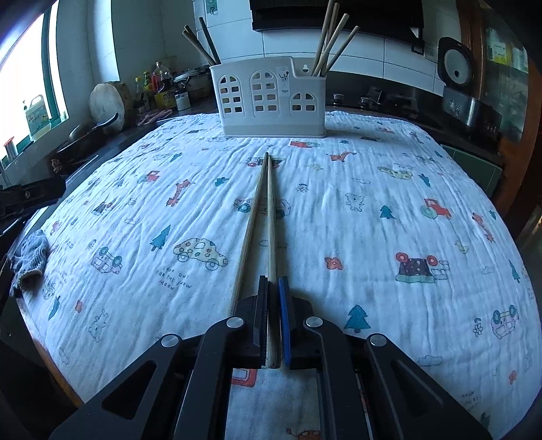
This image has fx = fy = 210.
1. Would you say the surface at column 173, row 298 lies more than 0.08 m from where the camera is?
Yes.
2. How far off is the white utensil caddy at column 271, row 98 from whoever took this picture, in metres? Leave out the unit.
0.287
3. Please tell me the depth of the surface at column 237, row 399 as seen from the camera. Report lengths in metres. Leave out the unit.
0.083
4. Is it the case that the surface at column 132, row 272 lies farther from the camera than the surface at column 237, row 85?
No.
5. Q: distance between the white utensil caddy at column 271, row 98 and the surface at column 383, row 139, in metres? Leave out the unit.
0.216
6. What distance separates the surface at column 220, row 191 from the camera, in metres? Leave out the unit.
0.219
7. Judging by depth only, is the surface at column 281, row 88 nearer to the viewer than the surface at column 383, row 139?
Yes.
8. Report the point-to-point distance between the surface at column 220, row 191 and the surface at column 132, row 272. Report lengths in metres. Leave out the unit.
0.124
